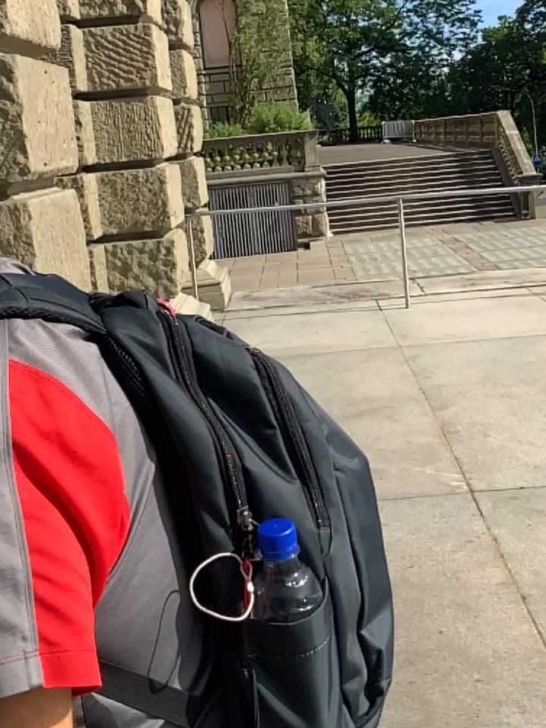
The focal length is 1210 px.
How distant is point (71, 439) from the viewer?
2.92ft

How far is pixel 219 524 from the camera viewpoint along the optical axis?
985 millimetres

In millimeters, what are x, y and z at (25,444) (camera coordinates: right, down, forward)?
(-174, 56, 877)

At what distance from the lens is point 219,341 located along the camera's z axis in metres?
0.99

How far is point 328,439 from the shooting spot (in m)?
1.03

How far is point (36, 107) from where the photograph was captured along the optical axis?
4241 mm

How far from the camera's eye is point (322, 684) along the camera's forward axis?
997mm

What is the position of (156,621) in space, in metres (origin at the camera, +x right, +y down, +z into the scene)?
(-0.09, 0.20, 0.98)

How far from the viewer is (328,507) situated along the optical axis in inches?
39.7

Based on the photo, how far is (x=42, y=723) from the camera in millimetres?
879

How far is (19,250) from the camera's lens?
13.8 ft
